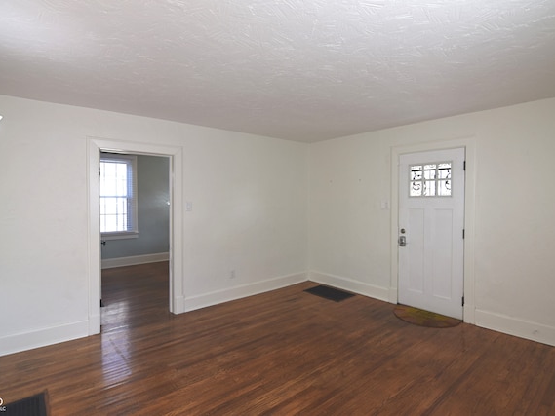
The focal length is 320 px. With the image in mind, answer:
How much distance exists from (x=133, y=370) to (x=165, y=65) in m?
2.48

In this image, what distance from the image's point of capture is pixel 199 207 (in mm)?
4288

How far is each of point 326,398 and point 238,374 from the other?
0.77 m

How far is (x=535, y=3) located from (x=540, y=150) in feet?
6.97

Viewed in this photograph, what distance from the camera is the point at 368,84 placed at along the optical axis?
262 cm

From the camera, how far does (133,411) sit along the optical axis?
2199 mm

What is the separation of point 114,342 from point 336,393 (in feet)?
7.55

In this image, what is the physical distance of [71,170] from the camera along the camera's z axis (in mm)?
3365

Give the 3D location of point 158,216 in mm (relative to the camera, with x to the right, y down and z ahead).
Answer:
(-2786, 205, 7536)

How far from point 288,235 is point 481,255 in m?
2.80

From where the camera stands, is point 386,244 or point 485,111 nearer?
point 485,111

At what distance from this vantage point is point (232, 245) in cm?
463

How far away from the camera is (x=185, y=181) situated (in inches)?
163

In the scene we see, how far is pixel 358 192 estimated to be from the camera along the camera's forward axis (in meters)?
4.77

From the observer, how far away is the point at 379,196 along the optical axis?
14.7 feet

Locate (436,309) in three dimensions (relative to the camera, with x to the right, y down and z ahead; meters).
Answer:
(2.00, 1.27, 3.91)

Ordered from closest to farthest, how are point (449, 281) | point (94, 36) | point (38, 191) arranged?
point (94, 36)
point (38, 191)
point (449, 281)

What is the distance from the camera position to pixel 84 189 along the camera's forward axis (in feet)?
11.3

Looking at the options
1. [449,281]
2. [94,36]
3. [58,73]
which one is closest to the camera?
[94,36]

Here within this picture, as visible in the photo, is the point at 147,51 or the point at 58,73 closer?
the point at 147,51

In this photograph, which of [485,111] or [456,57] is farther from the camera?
[485,111]

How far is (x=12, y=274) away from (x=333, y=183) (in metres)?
4.14

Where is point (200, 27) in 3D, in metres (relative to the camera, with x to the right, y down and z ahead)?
(-0.43, -1.01, 1.79)
